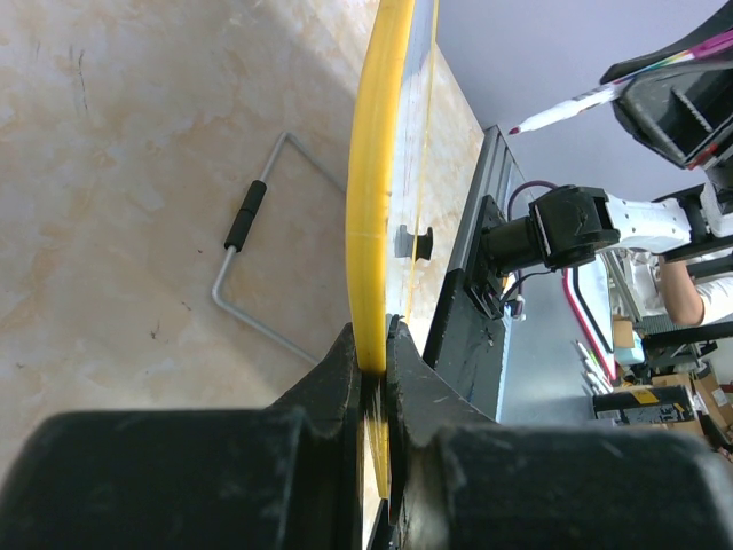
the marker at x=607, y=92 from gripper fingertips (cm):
21.6
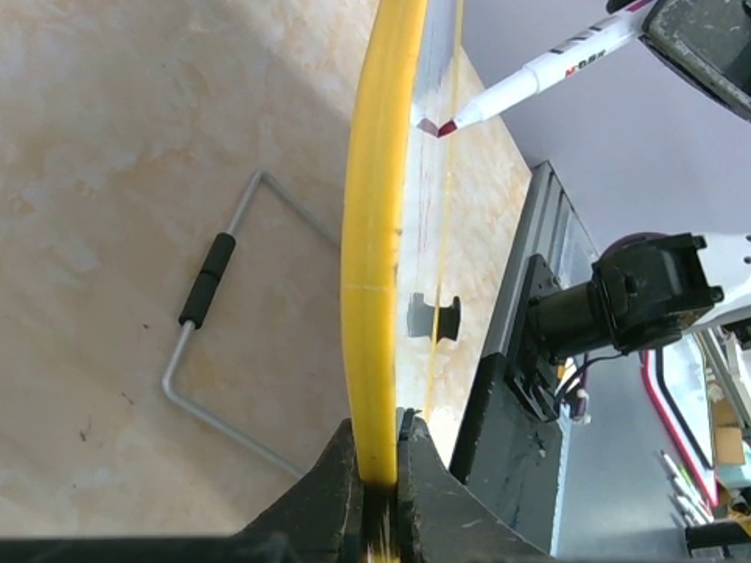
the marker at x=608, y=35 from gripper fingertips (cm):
14.6
